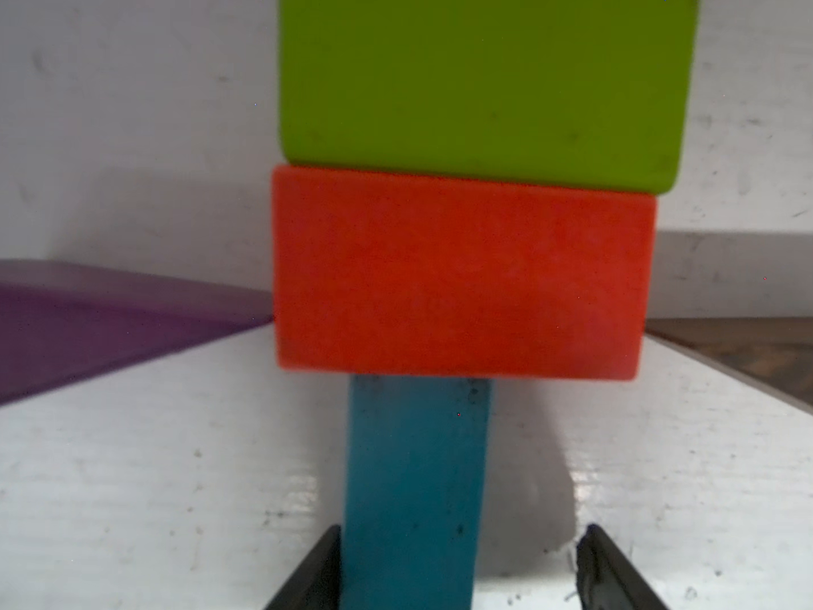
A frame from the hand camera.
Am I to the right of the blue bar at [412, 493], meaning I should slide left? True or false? true
